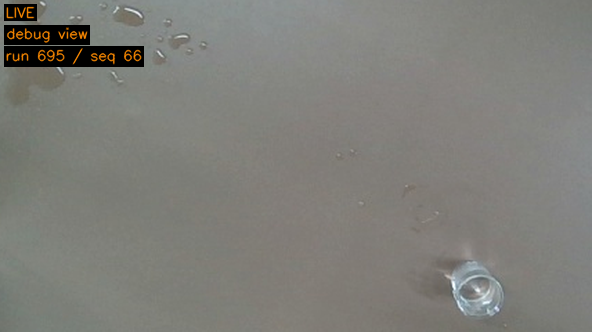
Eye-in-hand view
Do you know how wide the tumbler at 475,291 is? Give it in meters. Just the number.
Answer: 0.054
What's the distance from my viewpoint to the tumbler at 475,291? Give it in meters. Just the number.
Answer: 0.619
